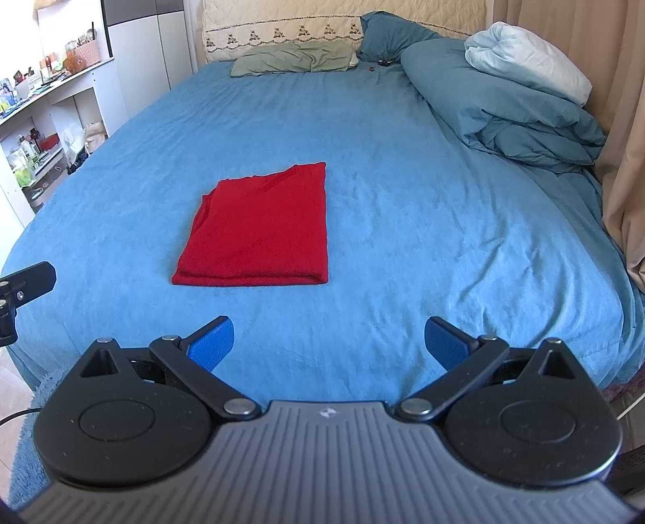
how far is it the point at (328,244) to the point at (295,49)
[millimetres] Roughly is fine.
1467

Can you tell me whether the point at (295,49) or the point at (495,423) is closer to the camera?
point at (495,423)

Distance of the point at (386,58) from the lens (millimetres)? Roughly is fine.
1384

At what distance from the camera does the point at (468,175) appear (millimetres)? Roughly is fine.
647

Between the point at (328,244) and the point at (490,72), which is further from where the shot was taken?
point at (490,72)

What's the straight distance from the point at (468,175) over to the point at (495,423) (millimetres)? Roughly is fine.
708

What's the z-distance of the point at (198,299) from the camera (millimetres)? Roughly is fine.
409

